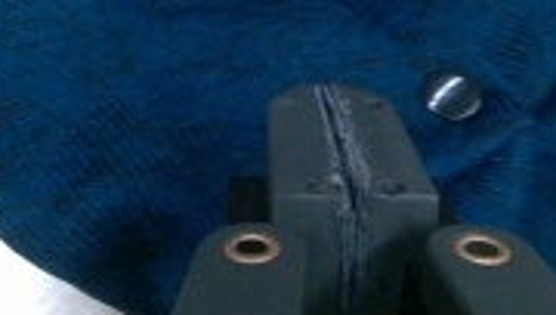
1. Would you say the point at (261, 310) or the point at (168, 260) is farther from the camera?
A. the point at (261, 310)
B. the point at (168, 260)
B.
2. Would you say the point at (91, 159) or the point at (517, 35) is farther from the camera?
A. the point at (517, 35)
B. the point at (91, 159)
A.
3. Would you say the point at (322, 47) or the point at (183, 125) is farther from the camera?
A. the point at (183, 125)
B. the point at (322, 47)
B.
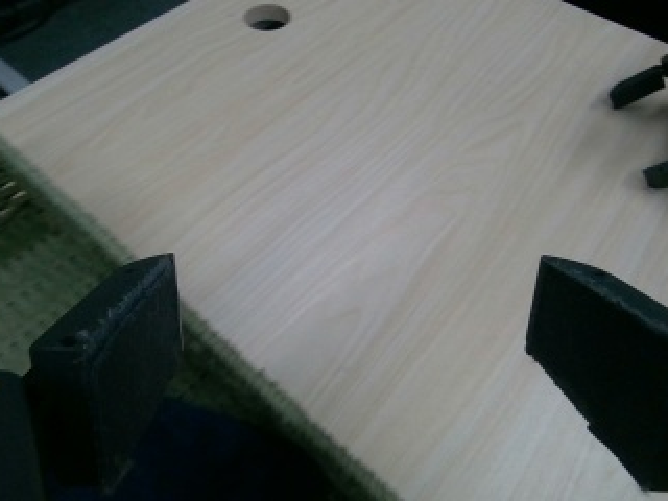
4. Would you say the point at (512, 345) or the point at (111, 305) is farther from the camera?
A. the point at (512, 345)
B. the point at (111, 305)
A.
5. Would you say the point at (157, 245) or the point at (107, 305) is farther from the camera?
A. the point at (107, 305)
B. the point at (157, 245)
B.
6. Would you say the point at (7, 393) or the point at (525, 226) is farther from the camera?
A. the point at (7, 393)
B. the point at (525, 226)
B.
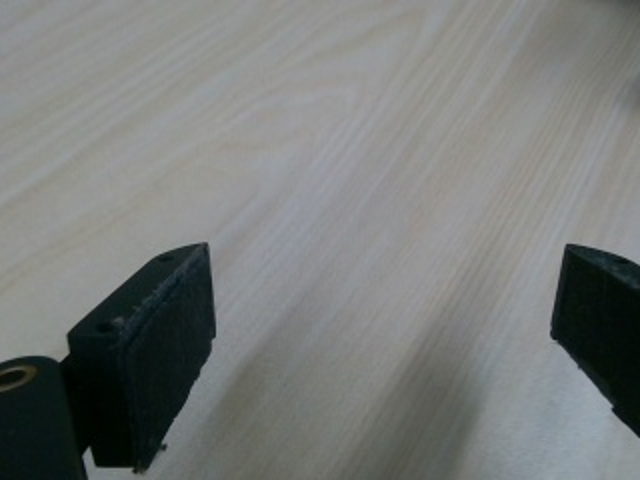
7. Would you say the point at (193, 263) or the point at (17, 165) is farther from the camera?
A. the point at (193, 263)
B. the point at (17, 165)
B.
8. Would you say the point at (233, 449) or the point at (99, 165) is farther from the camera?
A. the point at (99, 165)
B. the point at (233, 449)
A.
